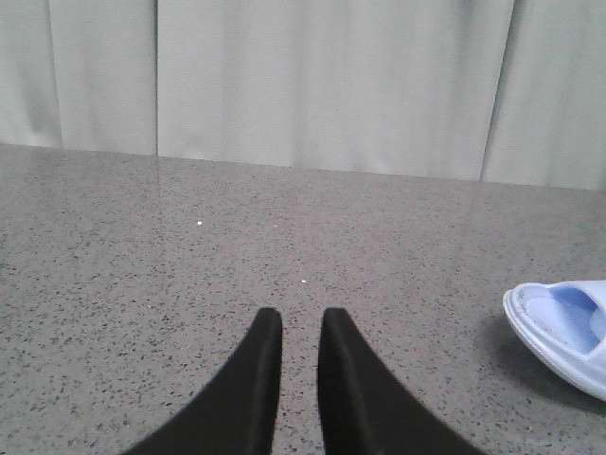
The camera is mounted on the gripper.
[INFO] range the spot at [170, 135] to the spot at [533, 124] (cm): 46.7
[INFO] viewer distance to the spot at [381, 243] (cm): 44.1
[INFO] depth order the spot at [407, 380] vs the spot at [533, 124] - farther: spot at [533, 124]
